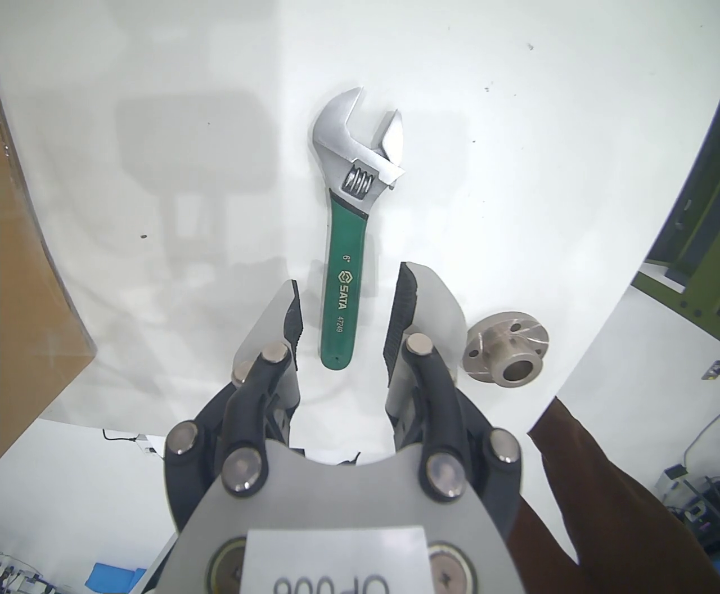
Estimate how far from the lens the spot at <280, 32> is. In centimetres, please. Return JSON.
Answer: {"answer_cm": 10.1}
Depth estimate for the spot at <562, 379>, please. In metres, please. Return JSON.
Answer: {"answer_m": 0.193}
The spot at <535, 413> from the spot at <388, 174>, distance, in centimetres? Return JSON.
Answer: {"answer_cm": 22.8}
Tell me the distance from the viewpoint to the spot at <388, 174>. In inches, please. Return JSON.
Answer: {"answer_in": 4.7}
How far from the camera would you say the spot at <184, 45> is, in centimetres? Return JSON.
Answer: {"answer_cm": 10.2}
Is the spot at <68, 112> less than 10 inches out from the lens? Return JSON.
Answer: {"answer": true}
